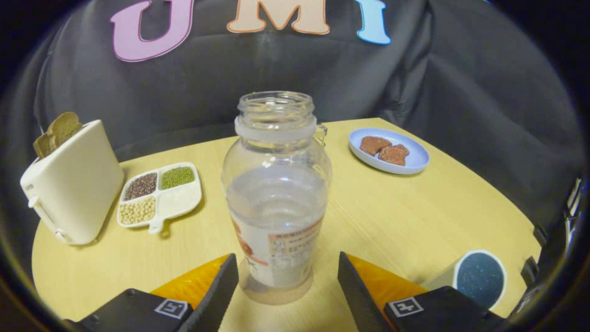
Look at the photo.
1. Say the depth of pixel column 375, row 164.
37.4 cm
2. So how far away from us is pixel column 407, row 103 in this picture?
77.8 cm
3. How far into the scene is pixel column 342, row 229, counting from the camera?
24.9 cm
